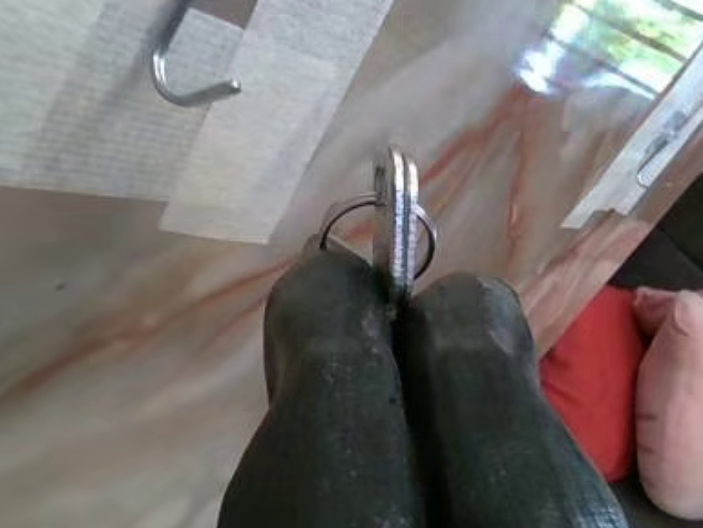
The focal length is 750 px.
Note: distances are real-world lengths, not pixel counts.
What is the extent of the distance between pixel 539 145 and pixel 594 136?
46 mm

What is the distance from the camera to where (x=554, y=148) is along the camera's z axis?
254 millimetres

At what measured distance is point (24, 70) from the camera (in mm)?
88

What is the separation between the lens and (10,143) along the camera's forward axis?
0.094 meters

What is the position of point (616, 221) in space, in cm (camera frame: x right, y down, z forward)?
(14.6, -2.3, 41.5)

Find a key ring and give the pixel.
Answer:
[391, 223]

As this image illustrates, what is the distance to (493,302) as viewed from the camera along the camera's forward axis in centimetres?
9.0

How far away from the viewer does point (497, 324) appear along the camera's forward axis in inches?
3.31

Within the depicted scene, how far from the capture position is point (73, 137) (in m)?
0.100

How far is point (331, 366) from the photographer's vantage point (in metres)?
0.072

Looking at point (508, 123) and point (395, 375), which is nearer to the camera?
point (395, 375)

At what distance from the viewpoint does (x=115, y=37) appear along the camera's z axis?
0.094 meters

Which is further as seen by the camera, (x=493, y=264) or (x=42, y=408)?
(x=493, y=264)

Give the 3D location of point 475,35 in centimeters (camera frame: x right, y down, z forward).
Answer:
(2.7, -4.9, 16.1)

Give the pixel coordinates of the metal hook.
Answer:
[179,19]

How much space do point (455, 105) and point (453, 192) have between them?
0.042 meters

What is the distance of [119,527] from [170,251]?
10.9 centimetres

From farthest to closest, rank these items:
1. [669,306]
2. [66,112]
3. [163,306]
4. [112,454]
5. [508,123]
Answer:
[669,306]
[508,123]
[112,454]
[163,306]
[66,112]

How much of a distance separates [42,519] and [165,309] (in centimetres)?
6.4
